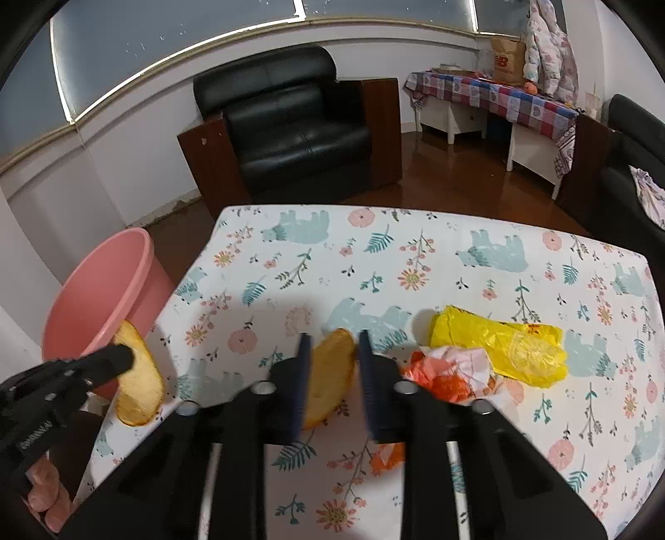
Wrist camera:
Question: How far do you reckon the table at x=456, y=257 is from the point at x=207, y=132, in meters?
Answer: 0.902m

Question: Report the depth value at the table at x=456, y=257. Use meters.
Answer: 0.189m

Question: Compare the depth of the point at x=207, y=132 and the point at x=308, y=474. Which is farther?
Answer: The point at x=207, y=132

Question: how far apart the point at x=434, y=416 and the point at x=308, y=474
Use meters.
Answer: 0.092m

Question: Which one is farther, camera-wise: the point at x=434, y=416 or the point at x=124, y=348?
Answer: The point at x=124, y=348

